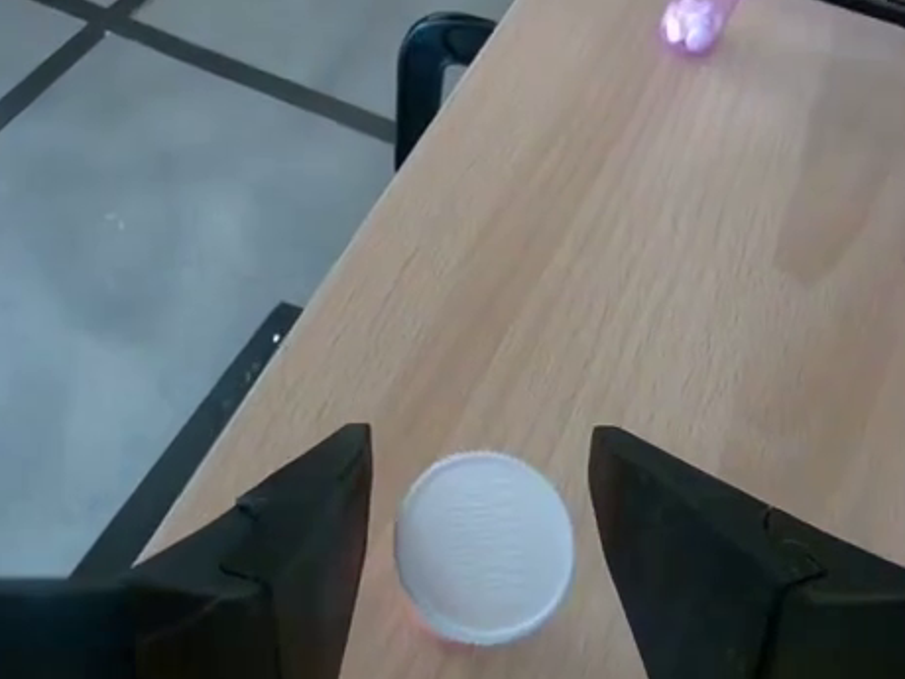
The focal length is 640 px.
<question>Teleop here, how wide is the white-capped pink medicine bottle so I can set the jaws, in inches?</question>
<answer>1.0</answer>
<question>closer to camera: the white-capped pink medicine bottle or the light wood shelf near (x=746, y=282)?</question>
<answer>white-capped pink medicine bottle</answer>
